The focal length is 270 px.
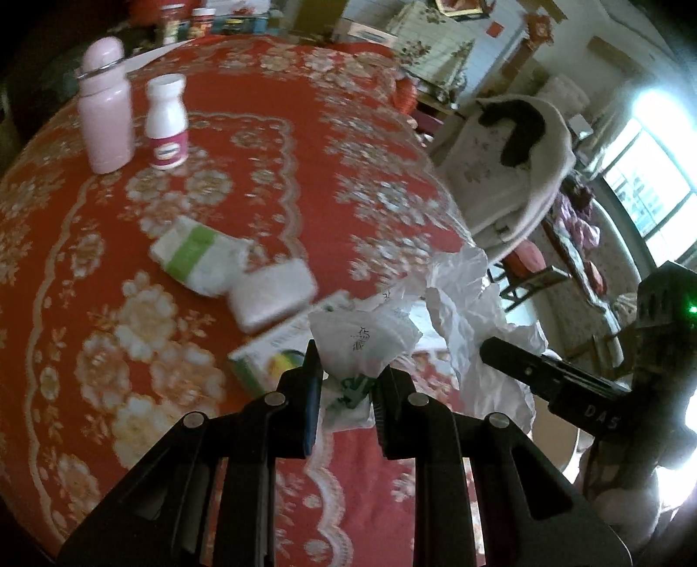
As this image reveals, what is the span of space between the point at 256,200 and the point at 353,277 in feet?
0.425

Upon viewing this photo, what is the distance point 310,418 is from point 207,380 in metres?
0.131

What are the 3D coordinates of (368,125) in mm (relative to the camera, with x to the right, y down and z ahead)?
(46, -305, 448)

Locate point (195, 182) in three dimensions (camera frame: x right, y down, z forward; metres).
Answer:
(-0.163, -0.113, 0.248)

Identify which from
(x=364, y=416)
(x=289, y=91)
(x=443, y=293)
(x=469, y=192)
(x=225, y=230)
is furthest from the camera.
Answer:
(x=469, y=192)

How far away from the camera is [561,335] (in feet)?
5.578

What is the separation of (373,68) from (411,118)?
2.246 feet

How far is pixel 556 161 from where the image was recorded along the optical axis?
1.606ft

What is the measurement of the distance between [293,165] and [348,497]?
0.355 m

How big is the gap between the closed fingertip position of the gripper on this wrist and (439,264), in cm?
7.4

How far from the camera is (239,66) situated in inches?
17.61

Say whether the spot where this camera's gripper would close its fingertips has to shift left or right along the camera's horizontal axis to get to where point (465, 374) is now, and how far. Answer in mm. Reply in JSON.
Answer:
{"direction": "right", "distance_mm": 73}

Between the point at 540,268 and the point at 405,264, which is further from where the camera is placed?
the point at 540,268

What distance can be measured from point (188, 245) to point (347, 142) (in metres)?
0.306

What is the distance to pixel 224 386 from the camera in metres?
0.171

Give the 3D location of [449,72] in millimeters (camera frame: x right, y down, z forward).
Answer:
(1078, -2183, 1947)

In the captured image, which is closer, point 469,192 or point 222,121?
point 222,121

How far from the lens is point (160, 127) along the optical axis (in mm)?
194

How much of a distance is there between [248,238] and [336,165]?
0.581 ft

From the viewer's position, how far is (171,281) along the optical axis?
0.627ft

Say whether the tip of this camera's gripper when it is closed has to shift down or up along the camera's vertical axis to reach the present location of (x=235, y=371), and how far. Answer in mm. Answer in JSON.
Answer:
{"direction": "down", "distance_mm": 21}

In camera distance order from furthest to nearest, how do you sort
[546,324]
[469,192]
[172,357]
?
1. [546,324]
2. [469,192]
3. [172,357]

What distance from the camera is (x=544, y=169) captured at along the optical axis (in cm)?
51.2

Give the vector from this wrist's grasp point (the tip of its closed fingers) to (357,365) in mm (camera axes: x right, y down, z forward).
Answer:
(5, -5, -32)

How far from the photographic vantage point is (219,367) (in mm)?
176

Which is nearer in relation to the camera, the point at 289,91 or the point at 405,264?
the point at 405,264

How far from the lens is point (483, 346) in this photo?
14.9 cm
